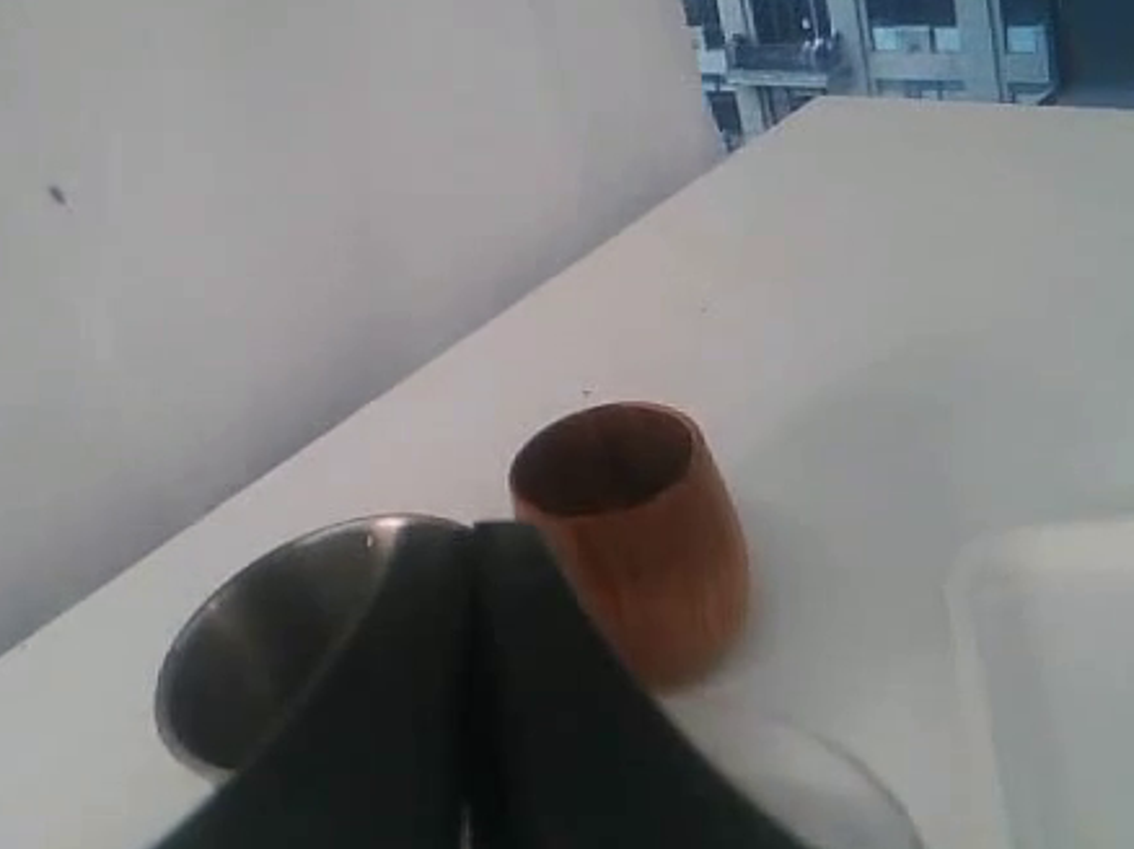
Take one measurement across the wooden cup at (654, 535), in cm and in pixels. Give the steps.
True span: about 9.0 cm
Endpoints: (567, 417), (735, 644)
Apparent span = sqrt((735 - 567)^2 + (644 - 417)^2) = 282 px
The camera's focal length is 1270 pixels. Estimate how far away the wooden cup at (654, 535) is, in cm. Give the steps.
Depth = focal length * true span / apparent span = 1270 * 9.0 / 282 = 40.5 cm
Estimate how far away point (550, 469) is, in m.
0.415
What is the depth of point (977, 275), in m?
0.548
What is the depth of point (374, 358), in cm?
73.3
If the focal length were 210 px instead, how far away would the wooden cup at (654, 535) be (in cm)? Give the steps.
Depth = focal length * true span / apparent span = 210 * 9.0 / 282 = 6.7 cm
